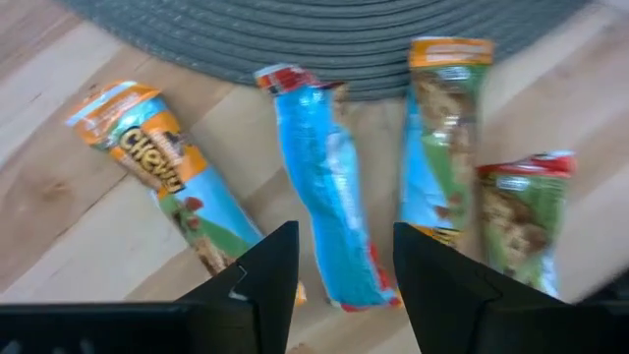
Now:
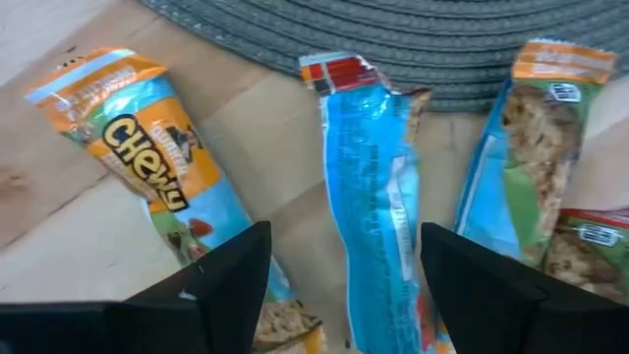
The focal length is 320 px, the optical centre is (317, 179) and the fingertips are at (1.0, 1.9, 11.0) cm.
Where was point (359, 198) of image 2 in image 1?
[308, 168]
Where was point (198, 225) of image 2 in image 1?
[192, 201]
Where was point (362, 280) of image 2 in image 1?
[322, 233]
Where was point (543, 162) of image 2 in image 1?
[447, 127]
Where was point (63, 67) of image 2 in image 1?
[89, 98]
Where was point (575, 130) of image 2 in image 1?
[467, 100]
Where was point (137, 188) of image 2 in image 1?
[146, 180]
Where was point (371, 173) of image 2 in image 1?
[314, 148]
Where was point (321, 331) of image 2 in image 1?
[299, 283]
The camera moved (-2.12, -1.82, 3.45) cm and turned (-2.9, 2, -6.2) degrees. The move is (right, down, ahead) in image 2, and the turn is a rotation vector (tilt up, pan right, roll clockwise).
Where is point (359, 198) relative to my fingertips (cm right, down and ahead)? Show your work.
Same point in image 1: (308, 168)
Lens distortion: small
Corrected for the turn = (308, 168) rotated by (2.9, -2, 6.2) degrees = (299, 150)
Parallax in x = 299 - 359 = -60 px
Pixels from centre = 299 - 317 = -18 px
Depth = (focal length · move right - pixels from centre · move ahead) / parallax = (320 · (-2.12) - (-18) · 3.45) / (-60) = (-678.4 - (-62.1)) / (-60) = -616.3 / (-60) = 10.3 cm
Right of the camera = (x - centre x) · depth / focal length = (359 - 317) · 10.3 / 320 = 1.4 cm
Down from the camera = (y - centre y) · depth / focal length = (198 - 179) · 10.3 / 320 = 0.6 cm
From the fingertips = (right, down, depth) - fingertips = (1.4, 0.6, 10.3) - (1.0, 1.9, 11.0) = (0.4, -1.3, -0.7) cm
Is that point where the fingertips would close? maybe
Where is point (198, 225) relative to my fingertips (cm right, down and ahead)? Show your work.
Same point in image 1: (192, 201)
Lens distortion: small
Corrected for the turn = (192, 201) rotated by (2.9, -2, 6.2) degrees = (178, 171)
Parallax in y = 171 - 225 = -54 px
Pixels from centre = 171 - 179 = -8 px
Depth = (focal length · move down - pixels from centre · move ahead) / parallax = (320 · (-1.82) - (-8) · 3.45) / (-54) = (-582.4 - (-27.6)) / (-54) = -554.8 / (-54) = 10.3 cm
Right of the camera = (x - centre x) · depth / focal length = (198 - 317) · 10.3 / 320 = -3.8 cm
Down from the camera = (y - centre y) · depth / focal length = (225 - 179) · 10.3 / 320 = 1.5 cm
From the fingertips = (right, down, depth) - fingertips = (-3.8, 1.5, 10.3) - (1.0, 1.9, 11.0) = (-4.8, -0.4, -0.7) cm
Is that point where the fingertips would close? maybe
